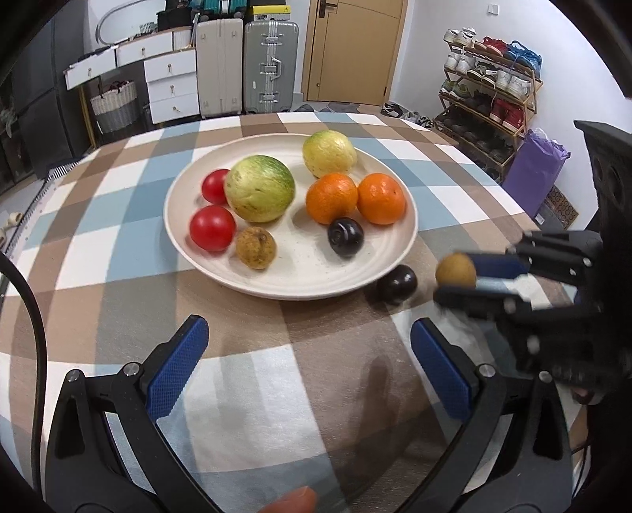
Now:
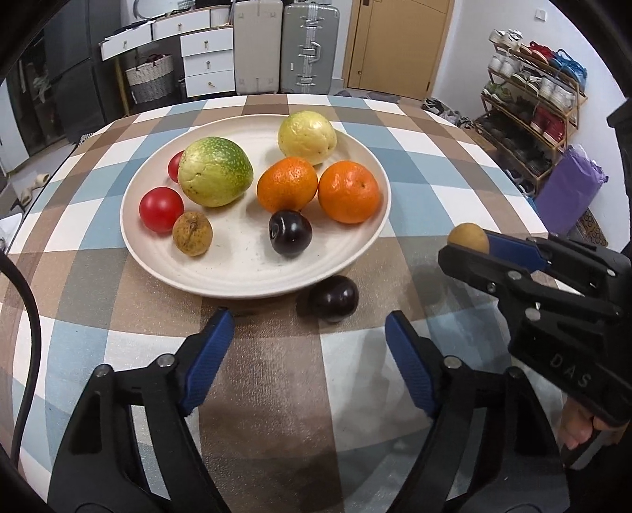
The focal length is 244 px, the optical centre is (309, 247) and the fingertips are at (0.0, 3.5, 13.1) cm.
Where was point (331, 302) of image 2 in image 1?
[399, 284]
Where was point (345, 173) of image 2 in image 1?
[380, 183]
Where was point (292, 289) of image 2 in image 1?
[365, 284]
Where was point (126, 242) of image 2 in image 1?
[188, 262]
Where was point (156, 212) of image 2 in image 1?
[212, 230]
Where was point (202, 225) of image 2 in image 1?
[268, 237]
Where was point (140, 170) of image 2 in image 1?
[171, 192]
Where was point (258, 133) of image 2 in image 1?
[277, 151]
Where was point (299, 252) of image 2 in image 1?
[356, 253]
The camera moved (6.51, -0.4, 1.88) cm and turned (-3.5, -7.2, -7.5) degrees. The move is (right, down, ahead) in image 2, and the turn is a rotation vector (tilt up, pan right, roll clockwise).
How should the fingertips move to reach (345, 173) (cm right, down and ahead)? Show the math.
In image 1: (380, 183)
Lens distortion: small
With the camera's turn undone = (380, 183) rotated by (3.5, 7.2, 7.5) degrees = (426, 176)
Shift in x = 426 - 345 = 81 px
Pixels from centre = 426 - 309 = 117 px
Depth = (focal length · move right - pixels from centre · move ahead) / shift = (244 · 6.51 - 117 · 1.88) / 81 = (1588.44 - 219.96) / 81 = 1368.48 / 81 = 16.9 cm
Right of the camera ≈ 2.6 cm
Down from the camera ≈ -5.4 cm
Offset = (right, down, depth) - fingertips = (2.6, -5.4, 16.9) - (0.0, 3.5, 13.1) = (2.6, -8.9, 3.8) cm
Would the fingertips close on that exact spot? no
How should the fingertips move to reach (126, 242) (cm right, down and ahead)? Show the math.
In image 1: (188, 262)
Lens distortion: too large to triangulate
Depth by eye ≈ 12.4 cm
Right of the camera ≈ -11.8 cm
Down from the camera ≈ -0.4 cm
Offset = (right, down, depth) - fingertips = (-11.8, -0.4, 12.4) - (0.0, 3.5, 13.1) = (-11.8, -3.9, -0.7) cm
Would the fingertips close on that exact spot? no
